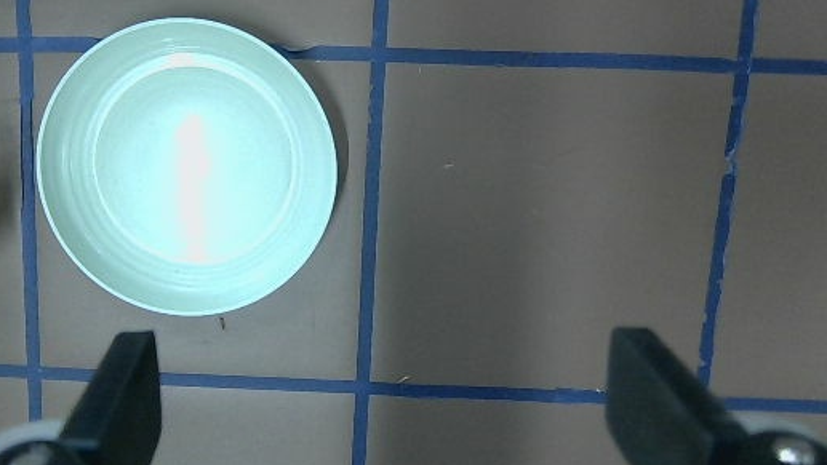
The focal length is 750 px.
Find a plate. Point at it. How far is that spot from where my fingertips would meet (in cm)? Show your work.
Where the fingertips would meet: at (382, 345), depth ≈ 15.9 cm
Plate: at (184, 165), depth ≈ 51.0 cm
Forward = object depth − fingertip depth = 51.0 − 15.9 = 35.1 cm
Right of the fingertips ≈ -10.9 cm
Down from the fingertips ≈ -3.8 cm
Straight-line distance = √(forward² + right² + down²) = √(35.1² + (-10.9)² + (-3.8)²) = 36.9 cm
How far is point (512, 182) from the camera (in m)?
0.511
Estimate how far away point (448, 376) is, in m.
0.535
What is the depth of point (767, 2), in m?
0.486
